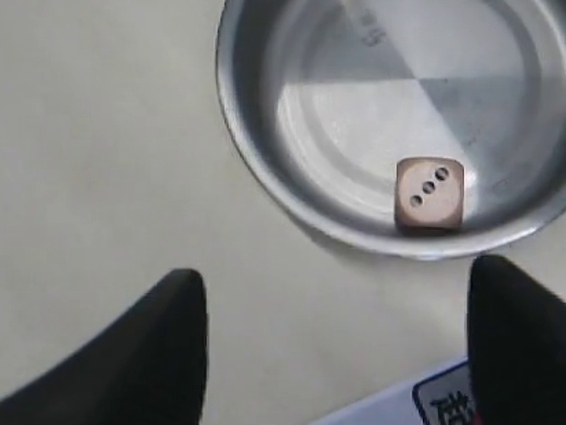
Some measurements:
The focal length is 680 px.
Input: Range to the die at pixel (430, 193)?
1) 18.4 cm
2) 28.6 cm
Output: 2
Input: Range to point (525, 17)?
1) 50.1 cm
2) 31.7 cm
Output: 2
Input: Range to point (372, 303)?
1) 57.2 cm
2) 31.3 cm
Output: 2
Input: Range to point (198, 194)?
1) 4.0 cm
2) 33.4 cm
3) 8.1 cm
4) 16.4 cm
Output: 2
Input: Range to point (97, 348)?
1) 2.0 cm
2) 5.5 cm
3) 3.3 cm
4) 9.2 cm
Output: 4
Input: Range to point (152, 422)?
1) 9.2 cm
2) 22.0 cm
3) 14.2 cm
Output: 1
